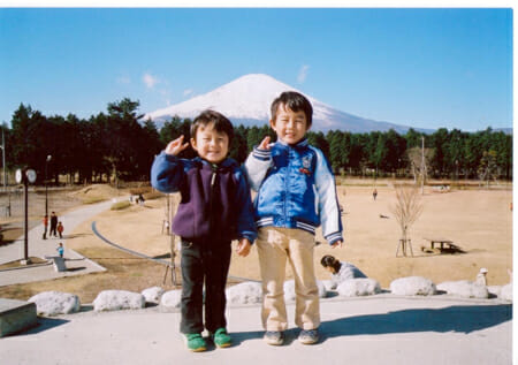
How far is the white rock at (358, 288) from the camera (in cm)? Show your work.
Edges: (336, 289), (380, 286)
Actual size ≈ 38.6 cm
Size in the image = √((380 − 336)² + (289 − 286)²) = 44 px
Focal length ≈ 420 px
Distance = focal length × actual size ÷ size in the image = 420 × 38.6 ÷ 44 = 368.5 cm
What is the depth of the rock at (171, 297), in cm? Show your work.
Edges: (160, 299), (181, 299)
Actual size ≈ 16.4 cm
Size in the image = 181 − 160 = 21 px
Distance = focal length × actual size ÷ size in the image = 420 × 16.4 ÷ 21 = 328.0 cm
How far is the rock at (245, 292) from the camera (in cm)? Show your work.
Edges: (226, 294), (261, 292)
Actual size ≈ 29.5 cm
Size in the image = √((261 − 226)² + (294 − 292)²) = 35 px
Distance = focal length × actual size ÷ size in the image = 420 × 29.5 ÷ 35 = 354.0 cm
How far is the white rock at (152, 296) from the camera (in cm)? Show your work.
Edges: (141, 291), (164, 291)
Actual size ≈ 20.2 cm
Size in the image = 164 − 141 = 23 px
Distance = focal length × actual size ÷ size in the image = 420 × 20.2 ÷ 23 = 368.9 cm
